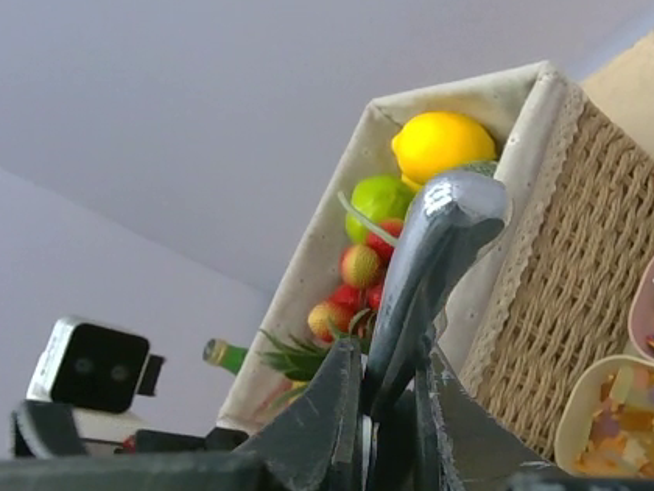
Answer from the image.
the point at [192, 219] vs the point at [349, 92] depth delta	205 millimetres
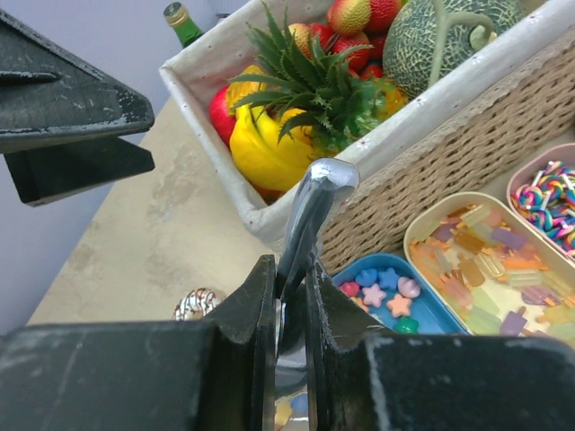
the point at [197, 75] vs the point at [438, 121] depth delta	144 millimetres
